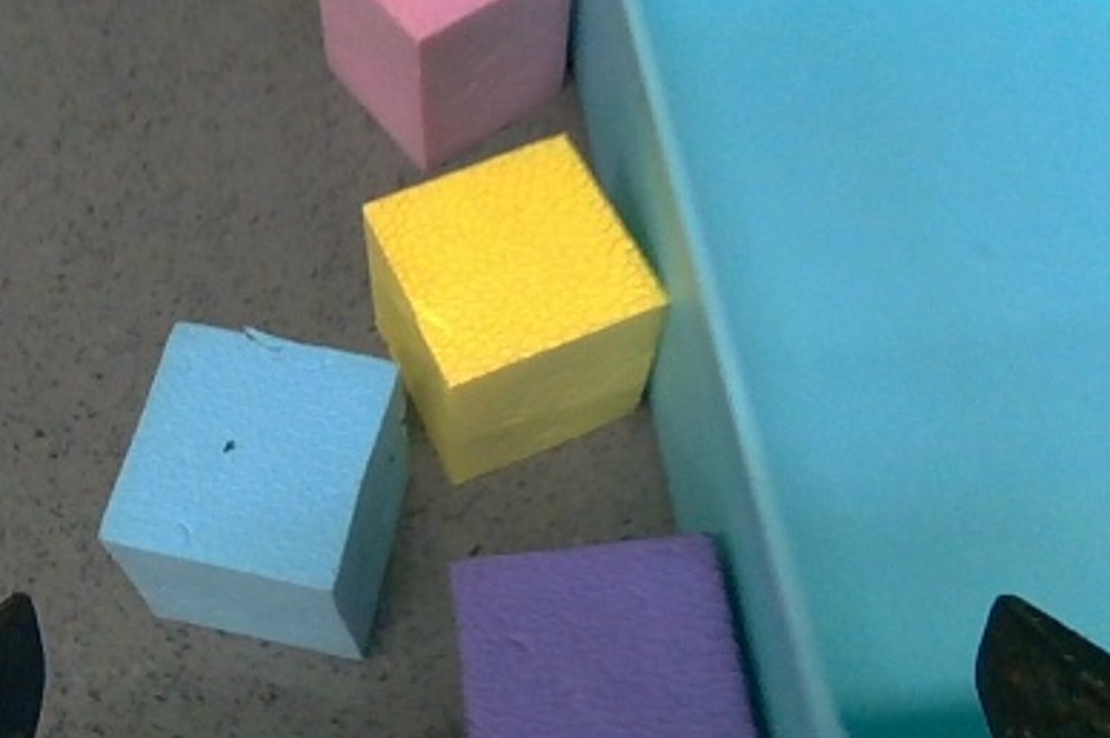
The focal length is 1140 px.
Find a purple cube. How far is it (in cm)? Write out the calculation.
Pixel: (607, 707)
Edges: (468, 712), (744, 682)
Apparent span = √((744 - 468)² + (712 - 682)²) = 278 px
True span ≈ 5.6 cm
Depth = focal length · true span / apparent span = 1140 · 5.6 / 278 = 23.0 cm
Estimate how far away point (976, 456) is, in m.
0.315
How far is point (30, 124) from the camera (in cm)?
39.0
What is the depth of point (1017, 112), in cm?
37.3
